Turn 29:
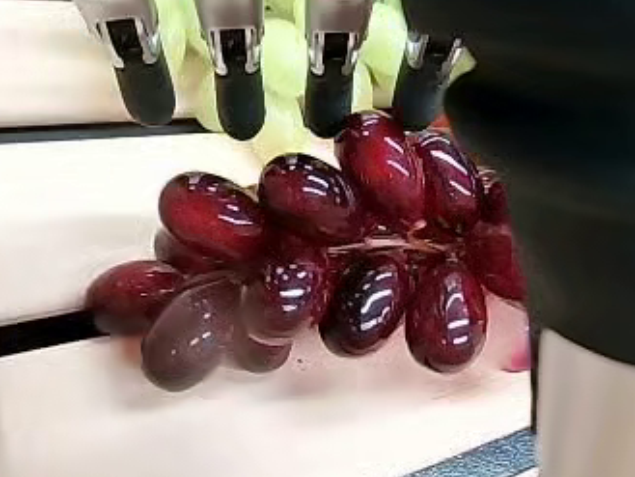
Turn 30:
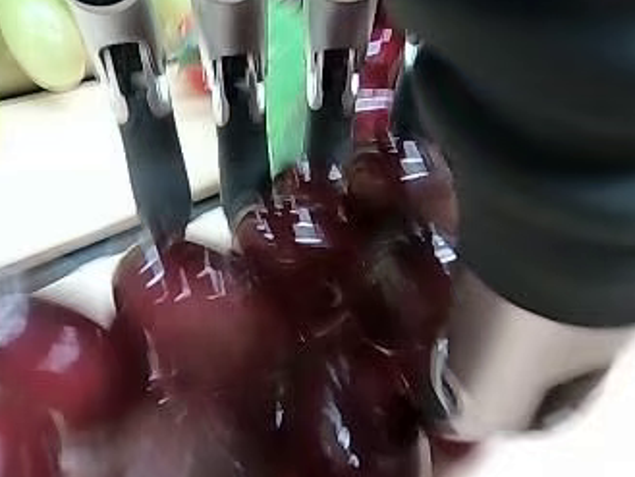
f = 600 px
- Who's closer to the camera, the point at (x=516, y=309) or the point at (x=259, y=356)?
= point at (x=516, y=309)
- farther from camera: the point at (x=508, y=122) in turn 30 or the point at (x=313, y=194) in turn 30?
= point at (x=313, y=194) in turn 30
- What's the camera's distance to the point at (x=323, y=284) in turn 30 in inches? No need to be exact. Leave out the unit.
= 5
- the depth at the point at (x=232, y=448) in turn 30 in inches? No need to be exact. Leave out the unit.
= 5
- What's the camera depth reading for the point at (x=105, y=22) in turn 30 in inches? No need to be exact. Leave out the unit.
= 5
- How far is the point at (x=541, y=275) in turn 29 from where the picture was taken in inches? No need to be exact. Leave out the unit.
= 3
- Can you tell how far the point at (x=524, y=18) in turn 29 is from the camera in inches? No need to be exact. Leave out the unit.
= 2
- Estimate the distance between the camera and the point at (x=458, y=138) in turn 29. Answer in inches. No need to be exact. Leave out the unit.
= 3
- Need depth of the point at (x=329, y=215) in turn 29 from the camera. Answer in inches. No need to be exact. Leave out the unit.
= 8
